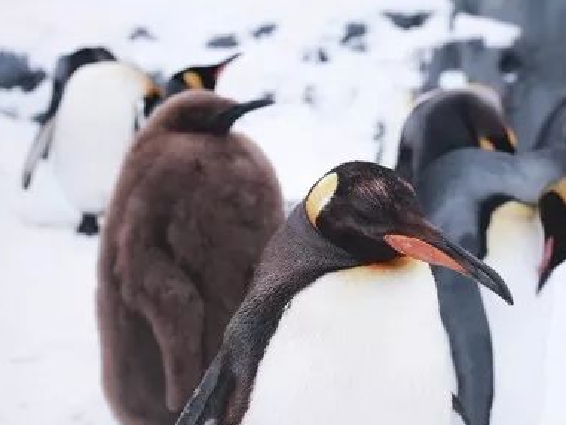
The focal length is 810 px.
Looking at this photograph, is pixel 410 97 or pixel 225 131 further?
pixel 410 97

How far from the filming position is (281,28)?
326 centimetres

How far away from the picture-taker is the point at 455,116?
1548 mm

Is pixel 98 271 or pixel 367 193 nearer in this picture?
pixel 367 193

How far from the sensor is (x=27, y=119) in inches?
121

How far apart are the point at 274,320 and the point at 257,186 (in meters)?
0.38

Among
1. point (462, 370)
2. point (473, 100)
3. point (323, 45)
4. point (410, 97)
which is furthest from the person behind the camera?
point (323, 45)

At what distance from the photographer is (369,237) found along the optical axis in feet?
1.96

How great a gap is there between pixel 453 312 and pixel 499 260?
0.09m

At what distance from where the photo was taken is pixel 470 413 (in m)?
0.95

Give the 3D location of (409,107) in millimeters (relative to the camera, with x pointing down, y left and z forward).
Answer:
(-325, -391, 2493)

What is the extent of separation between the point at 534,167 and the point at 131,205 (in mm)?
490

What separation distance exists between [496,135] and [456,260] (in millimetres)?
966

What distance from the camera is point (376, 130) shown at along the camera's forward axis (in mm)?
2599

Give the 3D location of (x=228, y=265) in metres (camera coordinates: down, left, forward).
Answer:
(0.06, 0.07, 0.99)

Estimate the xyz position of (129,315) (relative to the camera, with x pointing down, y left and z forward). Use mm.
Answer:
(128, 187, 1022)

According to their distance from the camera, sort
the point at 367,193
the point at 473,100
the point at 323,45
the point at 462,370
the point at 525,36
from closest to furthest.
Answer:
the point at 367,193 < the point at 462,370 < the point at 473,100 < the point at 323,45 < the point at 525,36

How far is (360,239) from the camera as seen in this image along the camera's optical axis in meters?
0.60

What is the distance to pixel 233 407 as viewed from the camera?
0.65 m

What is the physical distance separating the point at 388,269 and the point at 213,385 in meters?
0.17

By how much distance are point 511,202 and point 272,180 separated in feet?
0.98

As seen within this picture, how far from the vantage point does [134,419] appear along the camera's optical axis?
107 centimetres
